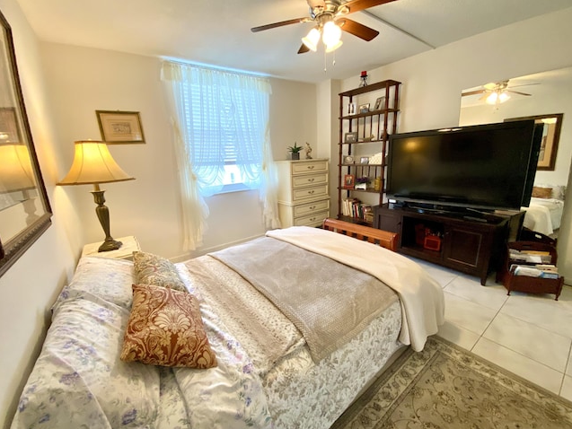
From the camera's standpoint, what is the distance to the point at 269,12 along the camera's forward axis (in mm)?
1883

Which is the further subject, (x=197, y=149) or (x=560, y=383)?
(x=197, y=149)

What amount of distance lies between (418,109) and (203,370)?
3.42 metres

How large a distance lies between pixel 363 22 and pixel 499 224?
218 cm

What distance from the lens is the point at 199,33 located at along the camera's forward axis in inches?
84.8

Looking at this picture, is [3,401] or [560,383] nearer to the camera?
[3,401]

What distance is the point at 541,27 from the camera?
213cm

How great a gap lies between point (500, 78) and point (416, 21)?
1.06 meters

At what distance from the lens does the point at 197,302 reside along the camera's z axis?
1.20 meters

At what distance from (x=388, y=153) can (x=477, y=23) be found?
4.45 ft

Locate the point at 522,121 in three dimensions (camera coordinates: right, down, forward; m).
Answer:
(2.06, -0.81, 2.13)

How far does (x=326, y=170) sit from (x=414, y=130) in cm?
129

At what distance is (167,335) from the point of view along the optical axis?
0.85 metres

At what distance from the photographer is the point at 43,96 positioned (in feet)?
6.40

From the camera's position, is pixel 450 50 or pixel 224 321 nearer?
pixel 224 321

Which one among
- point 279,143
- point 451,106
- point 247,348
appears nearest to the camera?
point 247,348

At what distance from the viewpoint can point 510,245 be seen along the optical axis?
2291mm

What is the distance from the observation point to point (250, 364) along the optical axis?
0.89 meters

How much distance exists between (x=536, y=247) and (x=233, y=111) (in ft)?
11.4

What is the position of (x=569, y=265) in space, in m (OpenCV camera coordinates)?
(2.65, 0.47, 2.28)

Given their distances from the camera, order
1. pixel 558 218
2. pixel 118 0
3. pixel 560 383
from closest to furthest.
pixel 560 383 → pixel 118 0 → pixel 558 218

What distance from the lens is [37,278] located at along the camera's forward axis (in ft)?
3.38

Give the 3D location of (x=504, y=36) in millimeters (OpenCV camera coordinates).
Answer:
(2064, -1687, 2311)
